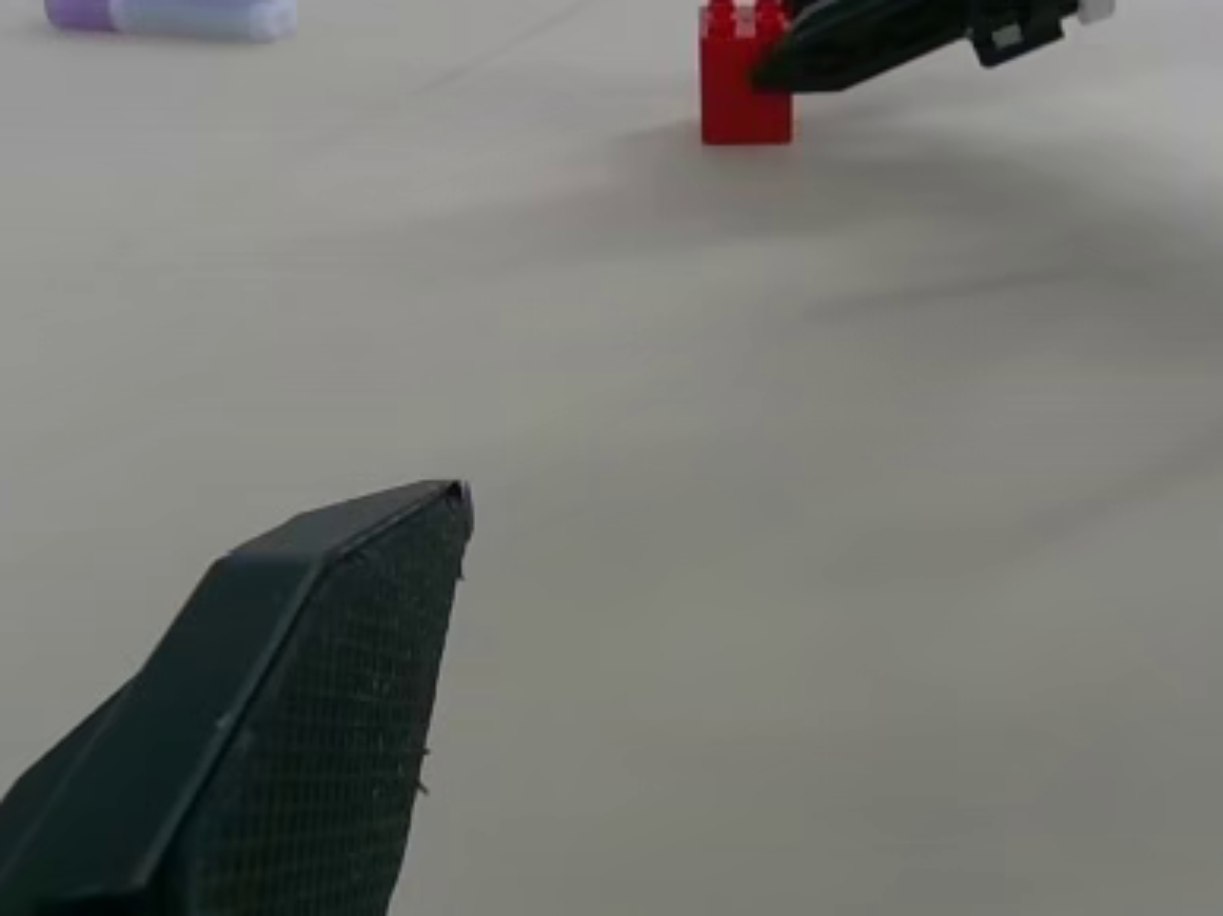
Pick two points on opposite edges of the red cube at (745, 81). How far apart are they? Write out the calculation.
Physical span: about 4.6 cm
Edge pixels: (745, 4), (745, 143)
Span in the image = 143 - 4 = 139 px
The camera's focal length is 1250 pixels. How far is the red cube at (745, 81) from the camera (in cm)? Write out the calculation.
Distance = focal length * physical span / span in the image = 1250 * 4.6 / 139 = 41.4 cm
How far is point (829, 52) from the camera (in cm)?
40.1
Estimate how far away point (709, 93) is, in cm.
42.1
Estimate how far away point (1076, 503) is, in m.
0.267
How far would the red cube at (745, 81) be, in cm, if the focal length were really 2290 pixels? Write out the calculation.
Distance = focal length * physical span / span in the image = 2290 * 4.6 / 139 = 75.8 cm
